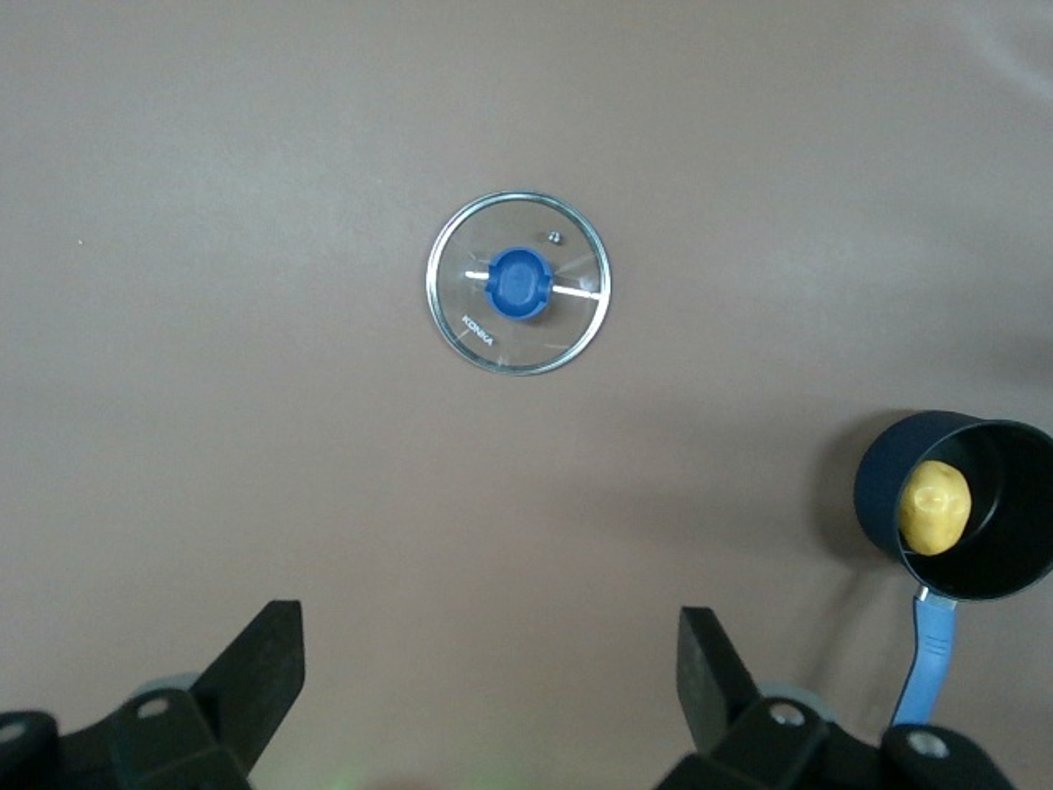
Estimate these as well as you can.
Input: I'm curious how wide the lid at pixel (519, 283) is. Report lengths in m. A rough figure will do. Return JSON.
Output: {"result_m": 0.17}
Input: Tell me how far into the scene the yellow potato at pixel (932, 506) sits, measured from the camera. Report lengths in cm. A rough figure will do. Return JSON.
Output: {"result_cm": 60}
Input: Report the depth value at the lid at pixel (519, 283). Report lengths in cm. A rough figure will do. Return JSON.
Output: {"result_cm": 55}
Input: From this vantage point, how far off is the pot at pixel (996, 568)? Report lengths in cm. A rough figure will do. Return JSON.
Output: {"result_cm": 61}
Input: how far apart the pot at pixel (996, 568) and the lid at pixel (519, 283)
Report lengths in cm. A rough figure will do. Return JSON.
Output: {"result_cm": 53}
